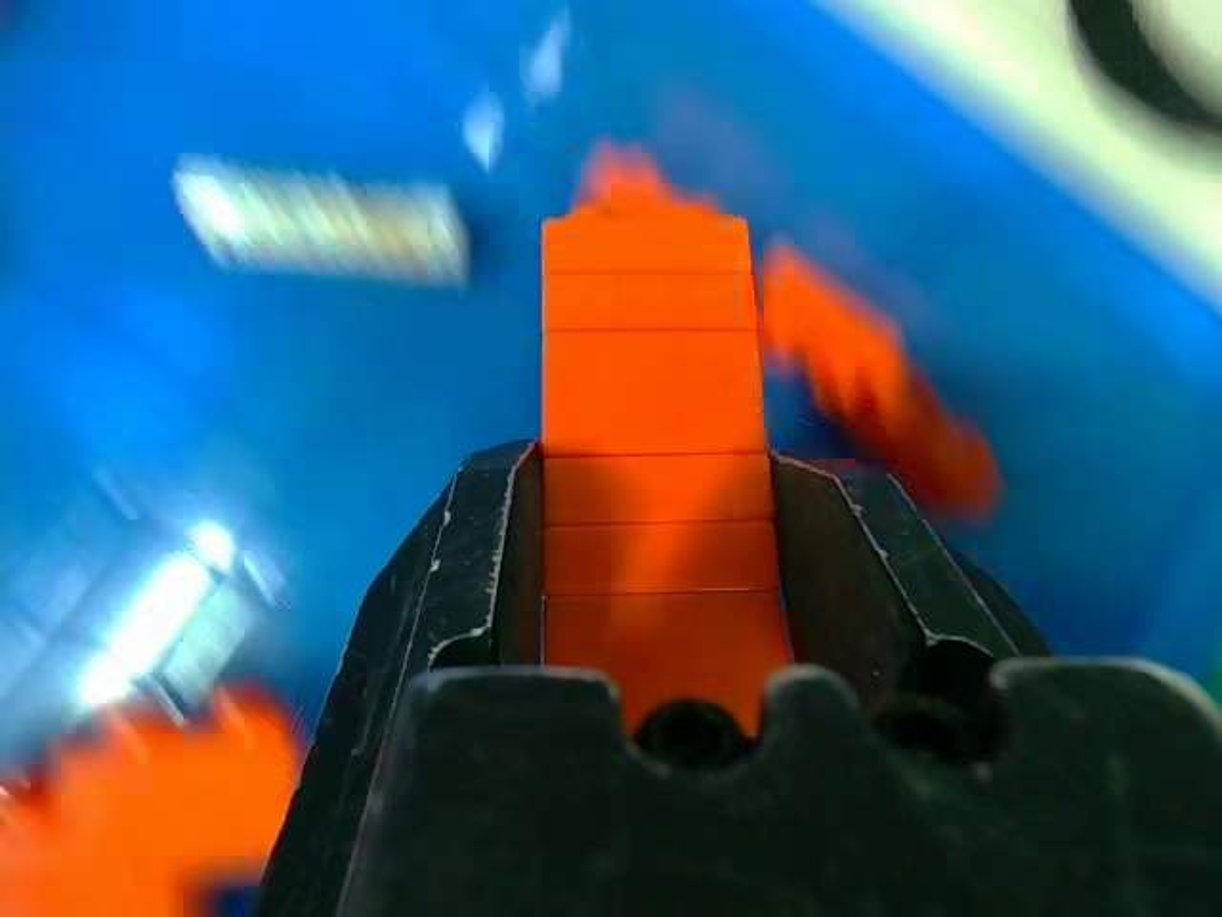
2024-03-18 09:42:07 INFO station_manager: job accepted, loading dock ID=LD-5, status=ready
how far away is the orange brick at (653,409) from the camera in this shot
4.2 in
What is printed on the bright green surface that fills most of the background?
The surface is blue, not green.
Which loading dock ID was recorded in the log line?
LD-5
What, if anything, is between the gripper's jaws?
An orange block-like piece with lines across it is between the jaws.
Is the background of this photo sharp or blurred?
The background is strongly blurred.
